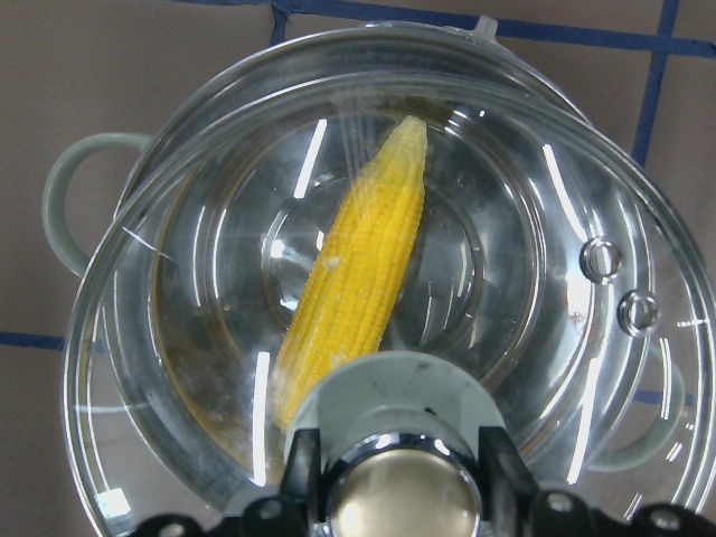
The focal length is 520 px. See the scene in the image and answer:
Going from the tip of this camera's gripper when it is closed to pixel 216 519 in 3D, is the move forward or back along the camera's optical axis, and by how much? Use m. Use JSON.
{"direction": "forward", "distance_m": 0.061}

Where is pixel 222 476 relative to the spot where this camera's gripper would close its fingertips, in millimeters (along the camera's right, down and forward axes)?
(-73, 35, 72)

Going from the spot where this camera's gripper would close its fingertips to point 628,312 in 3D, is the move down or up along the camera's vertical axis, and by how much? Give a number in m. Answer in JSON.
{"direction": "up", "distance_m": 0.040}

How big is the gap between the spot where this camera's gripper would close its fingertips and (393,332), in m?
0.126

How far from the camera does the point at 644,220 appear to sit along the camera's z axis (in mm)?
181

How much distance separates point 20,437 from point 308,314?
0.904ft

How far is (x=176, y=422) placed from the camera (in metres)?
0.219

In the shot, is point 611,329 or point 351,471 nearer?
point 351,471

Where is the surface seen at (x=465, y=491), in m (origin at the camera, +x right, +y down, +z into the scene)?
(0.027, 0.057, 0.133)

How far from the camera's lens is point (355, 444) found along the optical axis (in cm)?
13.6

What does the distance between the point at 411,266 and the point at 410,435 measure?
142 mm

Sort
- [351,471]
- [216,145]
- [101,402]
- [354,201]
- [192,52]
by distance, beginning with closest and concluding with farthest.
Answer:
[351,471] → [216,145] → [101,402] → [354,201] → [192,52]

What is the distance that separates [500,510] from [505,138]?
131 millimetres

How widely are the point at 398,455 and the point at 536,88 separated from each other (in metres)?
0.158

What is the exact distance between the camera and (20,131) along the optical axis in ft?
1.105

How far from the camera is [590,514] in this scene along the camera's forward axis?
10.8 centimetres

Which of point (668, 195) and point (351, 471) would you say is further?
point (668, 195)

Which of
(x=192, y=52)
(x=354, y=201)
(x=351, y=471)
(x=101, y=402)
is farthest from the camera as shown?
(x=192, y=52)

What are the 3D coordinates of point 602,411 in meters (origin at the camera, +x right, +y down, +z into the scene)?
(0.104, 0.061, 0.223)

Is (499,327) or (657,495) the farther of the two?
(657,495)

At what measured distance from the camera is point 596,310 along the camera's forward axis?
0.213 m

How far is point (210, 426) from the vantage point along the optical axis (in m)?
0.233

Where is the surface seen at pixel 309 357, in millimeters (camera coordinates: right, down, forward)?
(-26, 45, 263)

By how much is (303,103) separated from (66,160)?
0.123 metres

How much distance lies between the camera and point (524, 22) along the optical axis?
32.2 centimetres

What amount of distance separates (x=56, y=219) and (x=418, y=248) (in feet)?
0.560

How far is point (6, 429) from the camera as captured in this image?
0.382 metres
